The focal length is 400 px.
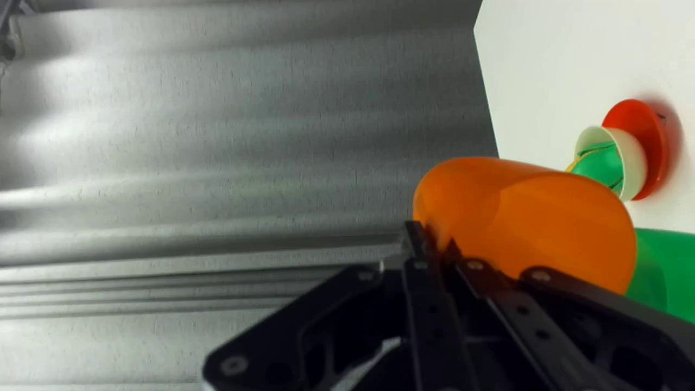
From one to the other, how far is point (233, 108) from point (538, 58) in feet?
3.60

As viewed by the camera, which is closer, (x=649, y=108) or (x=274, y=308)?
(x=649, y=108)

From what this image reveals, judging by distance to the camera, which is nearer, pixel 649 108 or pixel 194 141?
pixel 649 108

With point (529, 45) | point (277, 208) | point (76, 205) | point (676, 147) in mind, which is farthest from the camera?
point (76, 205)

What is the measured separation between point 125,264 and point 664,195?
1341 millimetres

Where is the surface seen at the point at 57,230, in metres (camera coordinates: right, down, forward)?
(-0.991, 0.115, 1.356)

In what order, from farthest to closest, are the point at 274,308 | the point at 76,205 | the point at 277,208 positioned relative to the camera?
the point at 76,205, the point at 277,208, the point at 274,308

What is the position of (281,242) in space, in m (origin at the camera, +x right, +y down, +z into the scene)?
(-0.211, 0.143, 1.239)

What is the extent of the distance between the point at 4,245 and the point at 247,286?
901 mm

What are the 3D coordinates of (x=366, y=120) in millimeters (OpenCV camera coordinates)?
(57, -259, 1347)

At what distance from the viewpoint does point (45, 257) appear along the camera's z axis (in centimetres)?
132.9

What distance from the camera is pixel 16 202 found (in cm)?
141.8

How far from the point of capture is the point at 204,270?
1.21 m

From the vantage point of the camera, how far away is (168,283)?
1221 mm

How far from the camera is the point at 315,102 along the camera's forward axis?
1392 millimetres

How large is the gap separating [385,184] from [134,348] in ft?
2.92

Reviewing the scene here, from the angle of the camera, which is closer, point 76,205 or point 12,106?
point 76,205

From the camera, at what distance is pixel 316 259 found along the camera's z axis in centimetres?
117.2

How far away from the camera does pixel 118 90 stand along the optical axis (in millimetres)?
1519

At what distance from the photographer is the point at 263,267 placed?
1195 millimetres

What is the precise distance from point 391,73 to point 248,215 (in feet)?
2.26

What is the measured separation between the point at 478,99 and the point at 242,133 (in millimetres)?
808

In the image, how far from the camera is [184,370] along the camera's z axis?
1129mm
